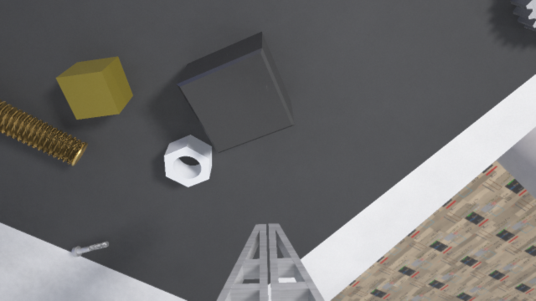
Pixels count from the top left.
(1) how far should the hand go to the side and up or down to be in front of the bolt at (81,250)
Options: left: 5.3 inches; down: 3.9 inches | right: 5.3 inches; up: 3.9 inches | left: 5.3 inches; up: 3.9 inches | right: 5.3 inches; down: 3.9 inches
Solution: left: 5.3 inches; down: 3.9 inches
(2) wrist camera vertical offset from the tool axis to the block at (95,88)
Options: down: 1.4 inches | up: 1.4 inches
Solution: up: 1.4 inches
(3) Operator question: how far should I jog the arm left/right and up/down to center on point (223,229)?
Options: left: 1.2 inches; up: 3.3 inches | right: 1.2 inches; down: 3.3 inches | right: 1.2 inches; up: 3.3 inches | left: 1.2 inches; down: 3.3 inches
Solution: left: 1.2 inches; down: 3.3 inches
(4) If the jaws kept going straight ahead, would they pass within 1 inch of point (262,33)?
Options: No | Yes
Solution: No
(5) What's the forward offset of point (54,247) from the fingertips along the tool axis?
Options: 2.0 inches | 1.1 inches | 3.7 inches
Solution: 3.7 inches
(6) Estimate how far the block at (95,88) sits to the left or right of the gripper tips.
Options: left: 3.2 inches | right: 3.2 inches
Solution: left: 3.2 inches
(7) How far is the nut at (184,170) displaced sideways from the gripper fingers?
Options: right: 2.0 inches | left: 2.0 inches
Solution: left: 2.0 inches
(8) Is the gripper going to be short of the bolt at (81,250) even after moving 4.8 inches in the direction it points?
Options: Yes | No
Solution: No
